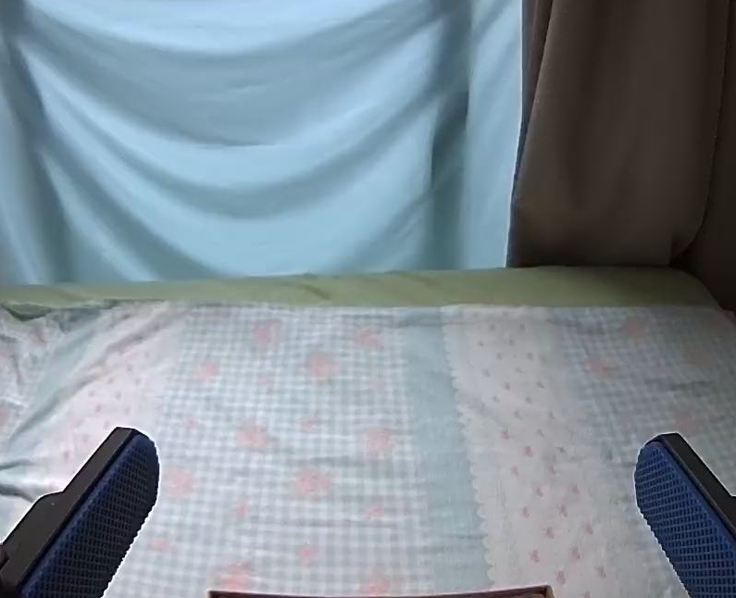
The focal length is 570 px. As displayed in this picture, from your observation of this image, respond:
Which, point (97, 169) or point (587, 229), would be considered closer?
point (587, 229)

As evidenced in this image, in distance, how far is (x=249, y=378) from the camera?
0.84 m

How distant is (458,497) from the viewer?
66.3 centimetres

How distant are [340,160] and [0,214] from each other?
2.822 feet

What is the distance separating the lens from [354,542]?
0.62m

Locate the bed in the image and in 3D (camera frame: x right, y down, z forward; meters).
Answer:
(400, 383), at (0.046, 0.122, 0.818)

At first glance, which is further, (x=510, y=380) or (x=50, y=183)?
(x=50, y=183)

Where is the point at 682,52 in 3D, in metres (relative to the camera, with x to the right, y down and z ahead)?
(0.504, -0.395, 0.757)

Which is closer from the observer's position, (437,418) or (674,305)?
(437,418)

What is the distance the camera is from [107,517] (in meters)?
0.10

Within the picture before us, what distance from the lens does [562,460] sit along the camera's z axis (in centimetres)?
69.3

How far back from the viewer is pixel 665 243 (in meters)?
1.00

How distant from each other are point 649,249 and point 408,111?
1.804 ft

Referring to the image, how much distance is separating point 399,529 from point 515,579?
147 mm

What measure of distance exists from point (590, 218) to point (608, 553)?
62.3 centimetres

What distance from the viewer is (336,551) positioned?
60.8 cm

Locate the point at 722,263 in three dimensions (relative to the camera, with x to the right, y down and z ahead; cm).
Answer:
(71.8, -6.6, 100.0)

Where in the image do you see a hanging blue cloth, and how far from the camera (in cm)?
(233, 96), 106.8 cm

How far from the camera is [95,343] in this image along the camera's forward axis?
0.89m
